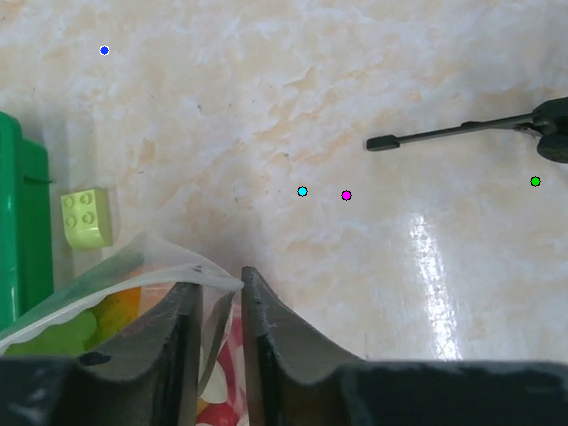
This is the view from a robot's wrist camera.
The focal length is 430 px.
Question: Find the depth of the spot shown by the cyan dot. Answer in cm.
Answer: 33.3 cm

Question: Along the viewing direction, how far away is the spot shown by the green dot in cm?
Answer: 31.7 cm

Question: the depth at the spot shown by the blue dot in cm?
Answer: 36.0 cm

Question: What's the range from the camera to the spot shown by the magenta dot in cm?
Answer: 32.9 cm

